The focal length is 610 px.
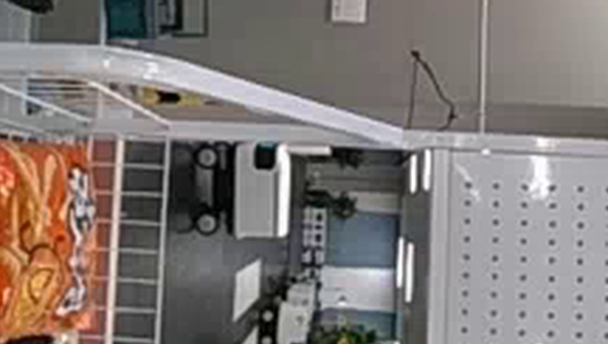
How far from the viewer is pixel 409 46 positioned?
2.202 m

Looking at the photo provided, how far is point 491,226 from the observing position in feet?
1.885

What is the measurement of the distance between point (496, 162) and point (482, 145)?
2.2cm

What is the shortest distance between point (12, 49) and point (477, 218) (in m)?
0.421

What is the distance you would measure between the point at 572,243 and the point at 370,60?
5.596ft

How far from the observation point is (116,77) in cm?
33.4

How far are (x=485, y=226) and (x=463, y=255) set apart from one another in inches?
1.34

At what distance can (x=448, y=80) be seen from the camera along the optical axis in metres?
2.180

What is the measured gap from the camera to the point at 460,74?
2179mm

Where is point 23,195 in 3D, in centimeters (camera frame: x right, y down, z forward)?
(-18.1, 1.5, 39.1)

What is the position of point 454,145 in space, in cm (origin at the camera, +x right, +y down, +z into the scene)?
(14.1, -2.5, 57.2)

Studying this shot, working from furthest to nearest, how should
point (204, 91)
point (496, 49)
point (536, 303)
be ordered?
1. point (496, 49)
2. point (536, 303)
3. point (204, 91)

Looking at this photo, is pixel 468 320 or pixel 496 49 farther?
pixel 496 49

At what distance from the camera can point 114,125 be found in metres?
0.585

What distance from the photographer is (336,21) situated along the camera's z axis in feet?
7.317

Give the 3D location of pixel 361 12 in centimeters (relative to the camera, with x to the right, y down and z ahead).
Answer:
(20.9, -57.7, 221.3)

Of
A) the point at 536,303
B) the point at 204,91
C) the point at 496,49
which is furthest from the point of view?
the point at 496,49

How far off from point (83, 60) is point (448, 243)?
38.0 centimetres

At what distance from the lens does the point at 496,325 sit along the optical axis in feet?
1.870

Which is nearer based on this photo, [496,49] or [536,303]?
[536,303]

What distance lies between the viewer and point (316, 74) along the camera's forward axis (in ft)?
7.291
